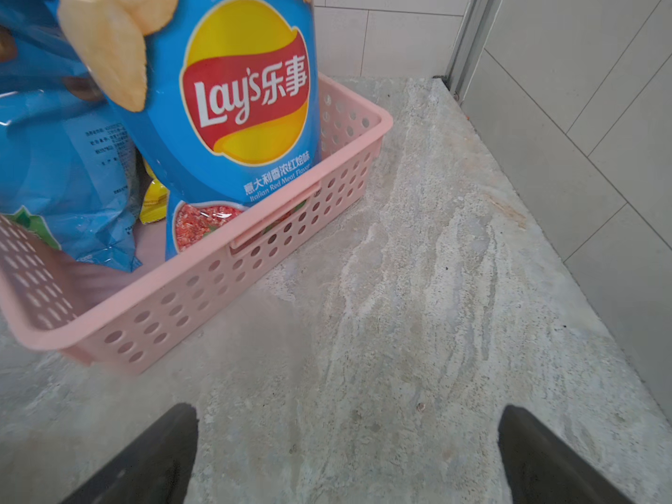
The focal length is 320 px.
Estimate how much forward motion is left before the fingertips come level with the blue bag near (247, 100). Tell me briefly. Around 123 mm to go.
In the gripper's own frame, what is the left/right and up/down move toward the blue bag near (247, 100)? Reply in plain English. 57 mm to the left and 74 mm up in the tool frame.
